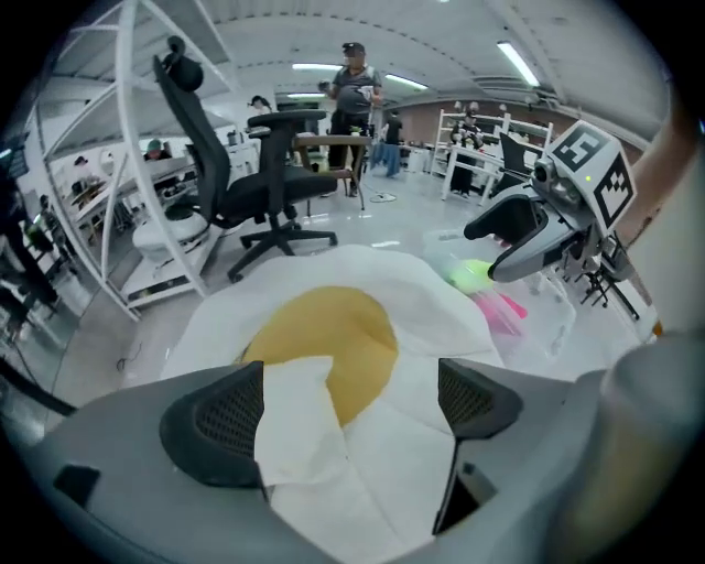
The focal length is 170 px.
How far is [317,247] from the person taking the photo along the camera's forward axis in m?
1.052

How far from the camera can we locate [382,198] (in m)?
1.904

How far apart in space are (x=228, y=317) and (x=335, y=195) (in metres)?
1.987

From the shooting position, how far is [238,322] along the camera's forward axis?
378 mm

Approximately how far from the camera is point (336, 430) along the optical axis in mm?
243

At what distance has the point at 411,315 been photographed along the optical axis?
0.456 meters

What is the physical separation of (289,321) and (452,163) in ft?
9.408

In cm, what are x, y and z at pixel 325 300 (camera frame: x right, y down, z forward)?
(-9.1, 5.6, 48.0)

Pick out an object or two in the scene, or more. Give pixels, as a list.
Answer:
- standing person (355, 87)

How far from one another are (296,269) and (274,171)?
33.4 cm

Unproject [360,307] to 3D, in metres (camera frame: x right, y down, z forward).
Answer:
(0.012, 0.077, 0.472)

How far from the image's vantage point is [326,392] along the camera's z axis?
283 millimetres

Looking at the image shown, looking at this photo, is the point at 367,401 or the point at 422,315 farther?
the point at 422,315

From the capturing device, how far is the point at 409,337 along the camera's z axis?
43.4 cm

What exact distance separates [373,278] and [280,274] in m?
0.299

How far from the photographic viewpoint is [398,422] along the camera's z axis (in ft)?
0.958

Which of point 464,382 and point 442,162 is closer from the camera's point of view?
point 464,382

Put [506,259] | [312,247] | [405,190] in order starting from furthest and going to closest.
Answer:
1. [405,190]
2. [312,247]
3. [506,259]
